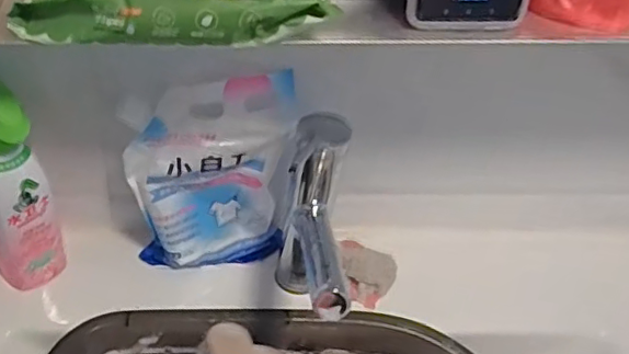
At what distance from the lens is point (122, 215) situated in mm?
700

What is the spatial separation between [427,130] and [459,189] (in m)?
0.080

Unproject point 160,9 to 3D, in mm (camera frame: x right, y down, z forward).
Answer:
(-99, -106, 415)

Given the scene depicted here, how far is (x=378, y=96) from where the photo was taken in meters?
0.823

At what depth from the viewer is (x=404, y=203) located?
853mm

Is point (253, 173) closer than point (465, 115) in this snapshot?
Yes

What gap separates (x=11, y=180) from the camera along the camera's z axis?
0.555 metres

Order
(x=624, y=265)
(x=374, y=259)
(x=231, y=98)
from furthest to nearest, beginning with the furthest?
(x=624, y=265) → (x=374, y=259) → (x=231, y=98)

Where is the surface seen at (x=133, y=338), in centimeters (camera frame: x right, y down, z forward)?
(-18.2, 16.3, 63.0)

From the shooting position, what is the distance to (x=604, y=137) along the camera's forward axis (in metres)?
0.767

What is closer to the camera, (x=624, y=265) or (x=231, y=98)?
(x=231, y=98)

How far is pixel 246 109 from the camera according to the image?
1.977ft

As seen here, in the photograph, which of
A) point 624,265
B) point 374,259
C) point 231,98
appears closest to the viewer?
point 231,98

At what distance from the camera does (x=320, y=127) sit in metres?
0.569

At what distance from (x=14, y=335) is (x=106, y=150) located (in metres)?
0.210

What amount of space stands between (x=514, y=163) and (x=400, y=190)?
129 mm

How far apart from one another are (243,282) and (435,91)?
12.61 inches

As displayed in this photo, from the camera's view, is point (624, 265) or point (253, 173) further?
point (624, 265)

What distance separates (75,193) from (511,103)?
502mm

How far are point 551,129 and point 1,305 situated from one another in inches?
24.59

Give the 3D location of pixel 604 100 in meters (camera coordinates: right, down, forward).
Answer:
(0.291, -0.075, 0.759)

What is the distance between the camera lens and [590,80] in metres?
0.762

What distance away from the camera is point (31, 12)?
16.77 inches
